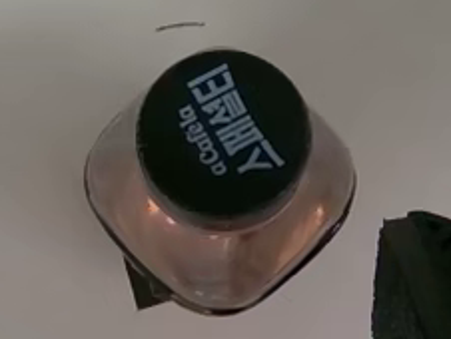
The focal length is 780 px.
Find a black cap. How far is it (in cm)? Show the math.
Pixel: (224, 120)
Edges: (136, 134), (310, 134)
Apparent span = 310 - 136 = 174 px
Real span: about 3.9 cm
Depth = focal length * real span / apparent span = 780 * 3.9 / 174 = 17.5 cm
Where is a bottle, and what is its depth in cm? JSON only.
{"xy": [220, 180], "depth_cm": 17.2}
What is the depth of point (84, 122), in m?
0.35
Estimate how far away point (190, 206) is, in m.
0.17
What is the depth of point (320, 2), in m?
0.36
